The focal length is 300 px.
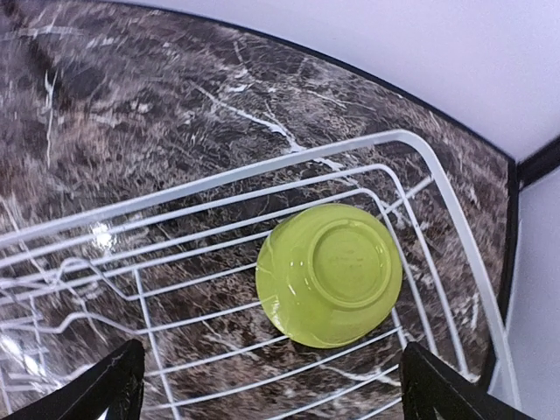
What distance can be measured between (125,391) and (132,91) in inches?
12.63

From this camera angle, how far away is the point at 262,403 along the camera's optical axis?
211 millimetres

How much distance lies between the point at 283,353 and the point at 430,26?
1.236 ft

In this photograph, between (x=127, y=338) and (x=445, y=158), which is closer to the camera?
(x=127, y=338)

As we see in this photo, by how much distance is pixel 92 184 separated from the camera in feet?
0.85

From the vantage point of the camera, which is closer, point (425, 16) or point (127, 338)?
point (127, 338)

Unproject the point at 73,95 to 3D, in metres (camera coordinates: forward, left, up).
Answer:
(0.295, 0.245, 0.142)

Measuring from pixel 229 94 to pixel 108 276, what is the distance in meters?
0.23

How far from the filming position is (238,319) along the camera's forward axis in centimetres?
23.5

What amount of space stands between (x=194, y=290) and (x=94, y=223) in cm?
11.6

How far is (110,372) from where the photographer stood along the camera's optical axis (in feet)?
0.23

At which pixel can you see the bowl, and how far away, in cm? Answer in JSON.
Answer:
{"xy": [332, 273], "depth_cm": 18.3}

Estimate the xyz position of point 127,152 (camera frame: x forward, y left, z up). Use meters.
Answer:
(0.276, 0.146, 0.059)

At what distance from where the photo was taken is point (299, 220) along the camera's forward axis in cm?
20.1

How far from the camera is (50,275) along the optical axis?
0.23 m

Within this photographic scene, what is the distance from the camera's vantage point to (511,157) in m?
0.36

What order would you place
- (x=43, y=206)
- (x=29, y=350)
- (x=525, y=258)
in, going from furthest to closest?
(x=525, y=258), (x=43, y=206), (x=29, y=350)

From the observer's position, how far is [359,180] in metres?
0.29
